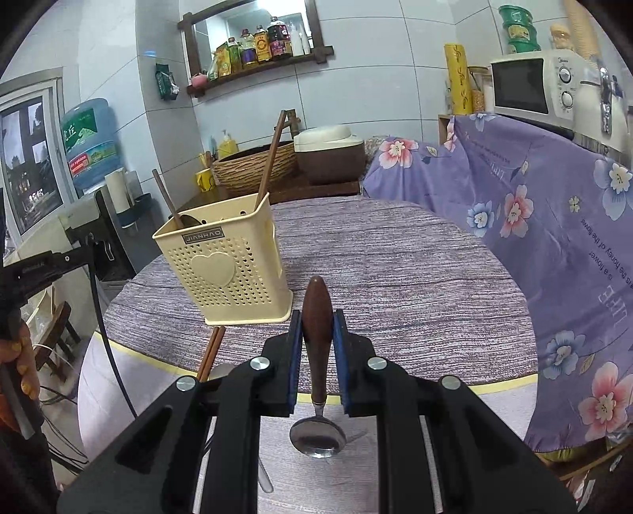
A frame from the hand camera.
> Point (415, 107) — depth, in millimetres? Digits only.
999
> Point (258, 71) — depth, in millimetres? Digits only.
922
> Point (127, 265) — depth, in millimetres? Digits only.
822
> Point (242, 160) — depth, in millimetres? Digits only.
798
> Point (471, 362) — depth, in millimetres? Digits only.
198
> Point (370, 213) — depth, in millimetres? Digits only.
528
